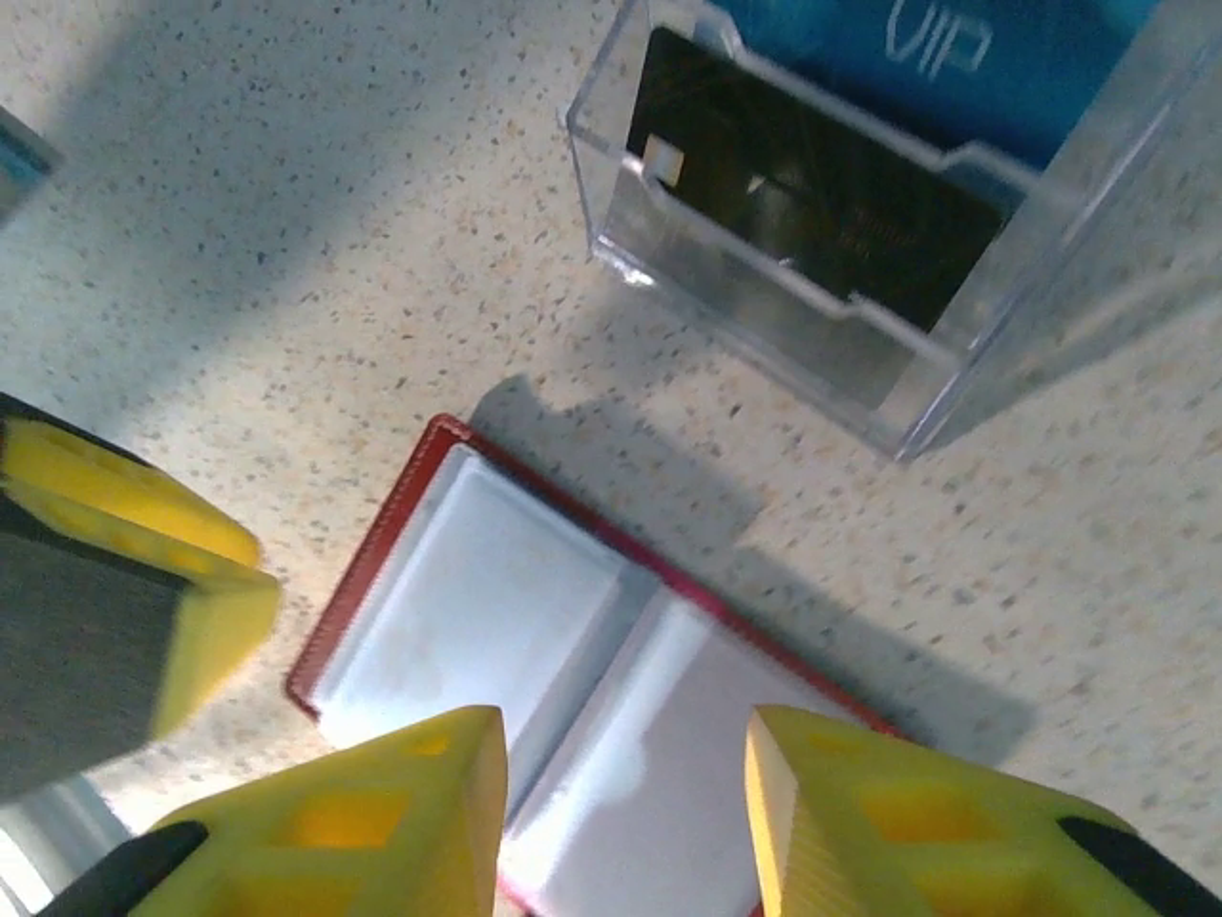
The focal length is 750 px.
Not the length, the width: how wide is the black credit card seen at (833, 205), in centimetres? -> About 3.1 centimeters
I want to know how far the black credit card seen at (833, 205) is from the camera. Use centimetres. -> About 15.7 centimeters
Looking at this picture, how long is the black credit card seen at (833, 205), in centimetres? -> About 8.3 centimeters
